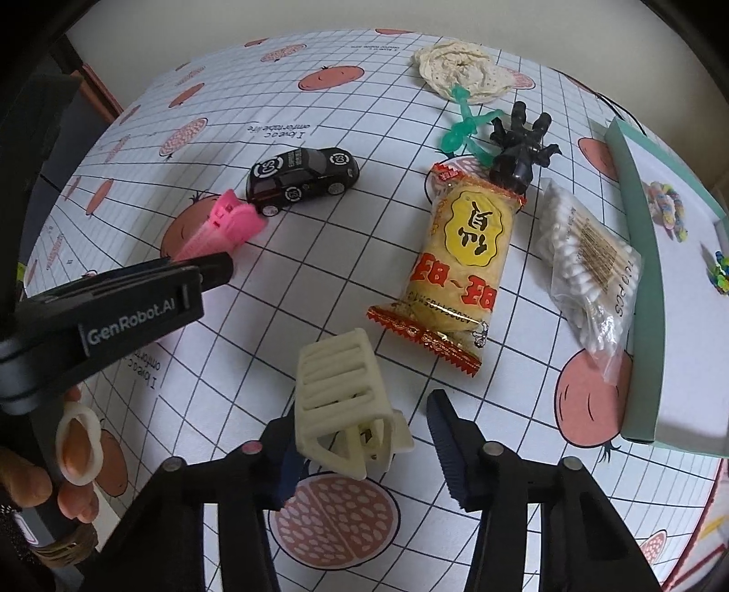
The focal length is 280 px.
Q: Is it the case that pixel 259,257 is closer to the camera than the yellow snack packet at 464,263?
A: No.
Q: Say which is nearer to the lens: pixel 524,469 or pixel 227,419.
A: pixel 524,469
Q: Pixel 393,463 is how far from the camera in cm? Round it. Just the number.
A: 12
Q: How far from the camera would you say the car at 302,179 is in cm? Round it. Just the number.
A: 14
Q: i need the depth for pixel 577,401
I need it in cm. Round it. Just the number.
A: 12
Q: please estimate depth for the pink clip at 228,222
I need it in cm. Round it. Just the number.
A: 14
